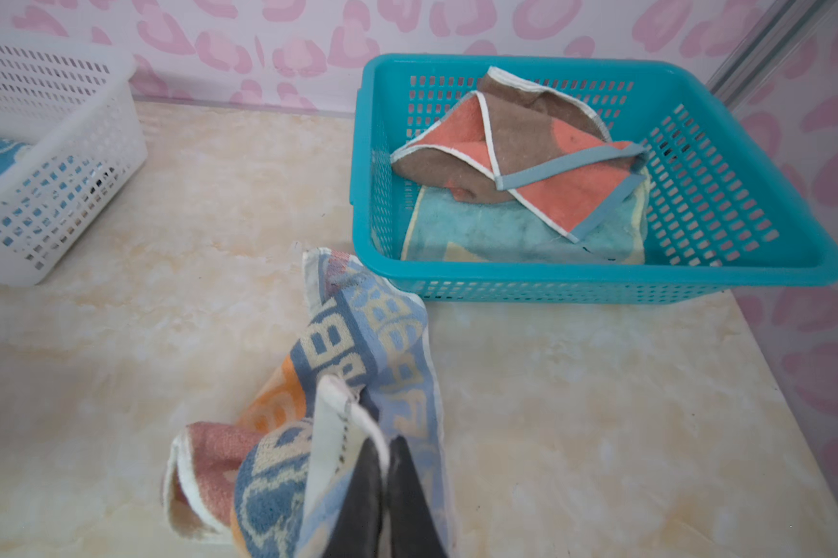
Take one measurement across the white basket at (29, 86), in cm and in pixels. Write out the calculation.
Real span ≈ 25.9 cm
Edge pixels: (34, 33), (34, 284)
Span in pixels = 284 - 33 = 251 px
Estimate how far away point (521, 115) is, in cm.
33.9
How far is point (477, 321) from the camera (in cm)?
31.3
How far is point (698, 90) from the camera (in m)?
0.327
